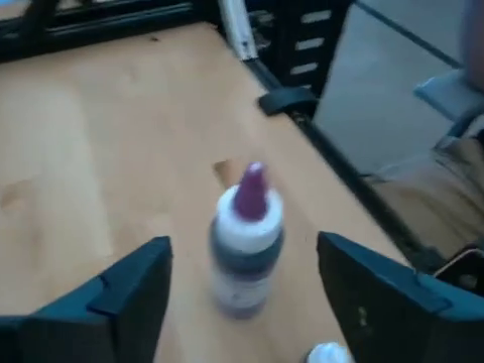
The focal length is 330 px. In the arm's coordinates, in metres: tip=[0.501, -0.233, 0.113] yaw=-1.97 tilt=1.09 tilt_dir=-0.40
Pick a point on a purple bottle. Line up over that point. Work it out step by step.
Purple bottle: pixel (246, 230)
Spot straight below the gripper: (230, 346)
Error right in the image ≈ 0.004 m
Error up in the image ≈ 0.018 m
Image right, in the arm's axes = (cos(yaw), sin(yaw)) = (cos(-1.97), sin(-1.97)) = (-0.389, -0.921)
Image up, in the arm's axes = (-sin(yaw), cos(yaw)) = (0.921, -0.389)
Move = error right × image right + error up × image up = 0.004 × (-0.389, -0.921) + 0.018 × (0.921, -0.389) = (0.015, -0.011) m
New position = tip + move = (0.501, -0.233) + (0.015, -0.011) = (0.516, -0.244) m
Length of the move = √(0.015² + (-0.011)²) = 0.019 m
Lined up to begin with (within 0.02 m)? 0.019 < 0.02, so yes
